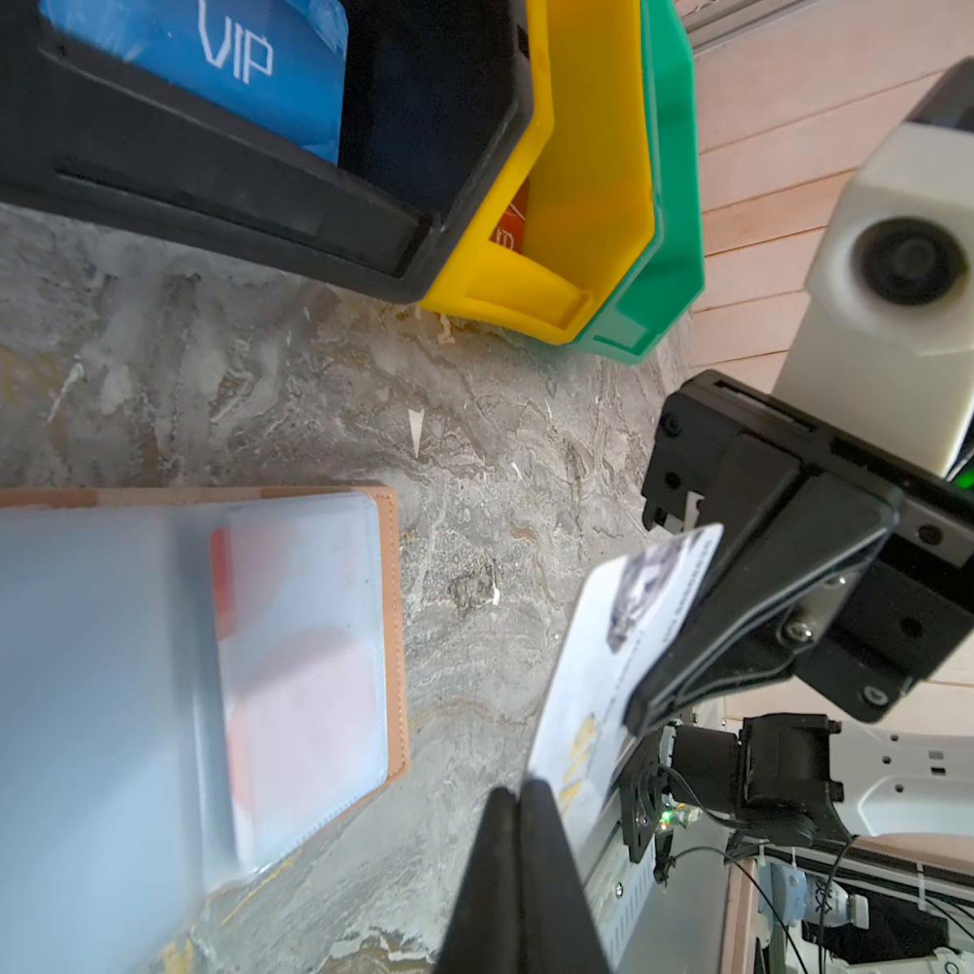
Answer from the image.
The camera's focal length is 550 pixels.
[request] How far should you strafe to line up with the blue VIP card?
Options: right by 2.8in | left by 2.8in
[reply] left by 2.8in
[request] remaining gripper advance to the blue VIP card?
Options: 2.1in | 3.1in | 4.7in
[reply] 4.7in
